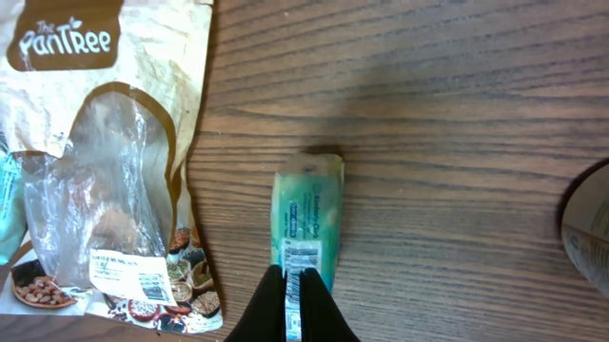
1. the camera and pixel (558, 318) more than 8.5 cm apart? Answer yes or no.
yes
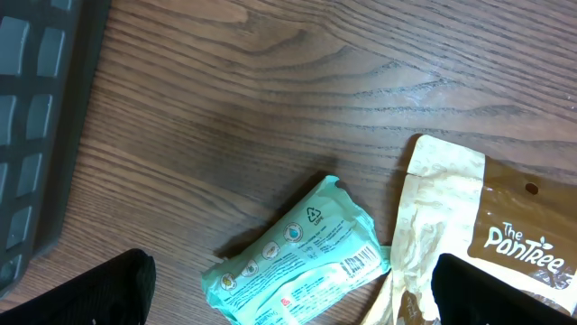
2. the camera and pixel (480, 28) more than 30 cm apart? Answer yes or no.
no
